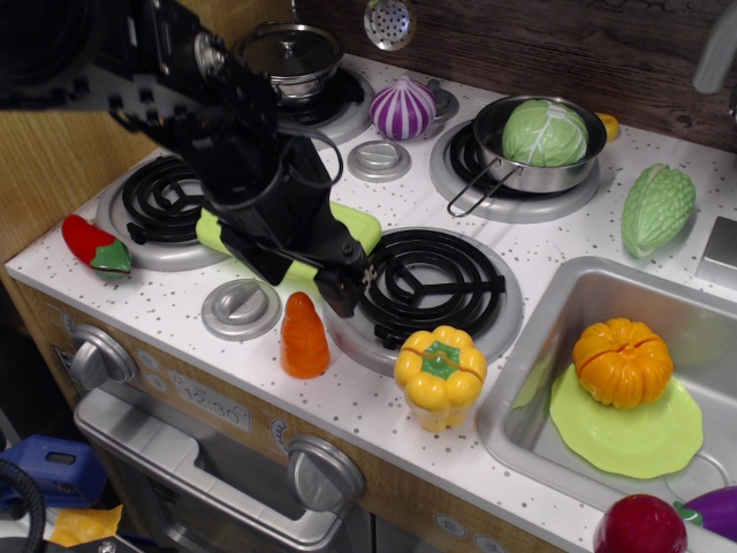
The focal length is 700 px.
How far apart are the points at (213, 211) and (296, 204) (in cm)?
5.8
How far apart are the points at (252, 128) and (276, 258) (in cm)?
13.9
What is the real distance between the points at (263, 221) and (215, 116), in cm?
5.7
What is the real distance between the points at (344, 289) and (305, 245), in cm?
3.2
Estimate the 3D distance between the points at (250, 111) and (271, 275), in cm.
14.8
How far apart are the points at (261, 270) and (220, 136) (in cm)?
13.1
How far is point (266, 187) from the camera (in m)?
0.314
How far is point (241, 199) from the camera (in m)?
0.314
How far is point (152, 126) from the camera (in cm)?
29.0
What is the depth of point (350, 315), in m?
0.390
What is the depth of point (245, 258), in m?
0.395
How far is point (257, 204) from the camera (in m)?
0.316
